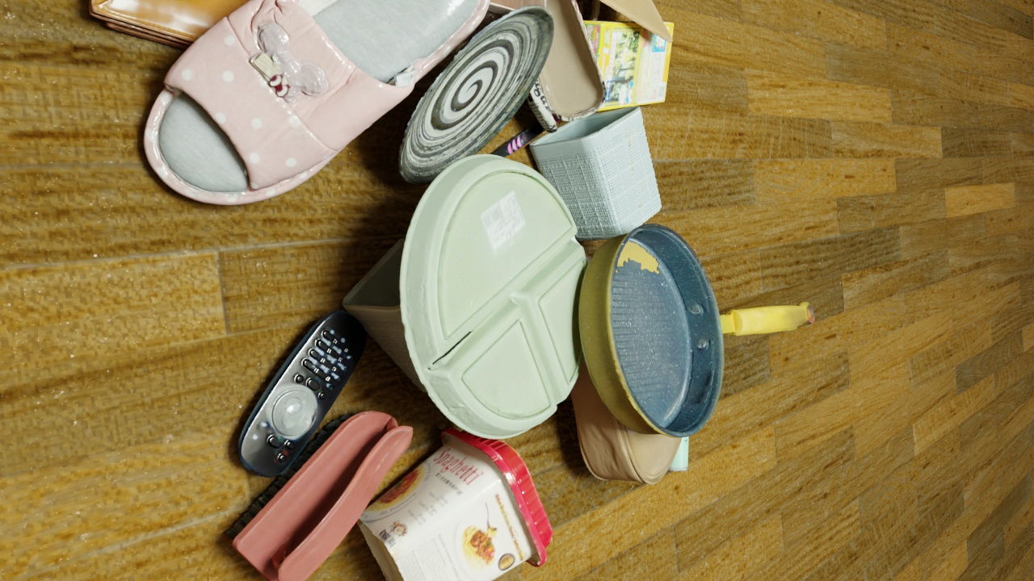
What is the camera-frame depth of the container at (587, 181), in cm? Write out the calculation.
Opposite edges: (581, 118), (623, 234)
True size across the line of sight: about 12.5 cm
Apparent size = sqrt((623 - 581)^2 + (234 - 118)^2) = 123 px
Focal length: about 740 px
Depth = focal length * true size / apparent size = 740 * 12.5 / 123 = 75.2 cm
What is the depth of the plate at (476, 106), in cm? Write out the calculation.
Opposite edges: (550, 13), (403, 178)
True size across the line of sight: about 18.2 cm
Apparent size = sqrt((550 - 403)^2 + (178 - 13)^2) = 221 px
Depth = focal length * true size / apparent size = 740 * 18.2 / 221 = 60.9 cm
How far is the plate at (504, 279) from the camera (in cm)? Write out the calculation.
Opposite edges: (501, 157), (479, 436)
True size across the line of sight: about 22.5 cm
Apparent size = sqrt((501 - 479)^2 + (436 - 157)^2) = 280 px
Depth = focal length * true size / apparent size = 740 * 22.5 / 280 = 59.5 cm
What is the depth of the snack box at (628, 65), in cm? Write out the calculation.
Opposite edges: (624, 22), (624, 107)
True size across the line of sight: about 9.2 cm
Apparent size = 107 - 22 = 85 px
Depth = focal length * true size / apparent size = 740 * 9.2 / 85 = 80.1 cm
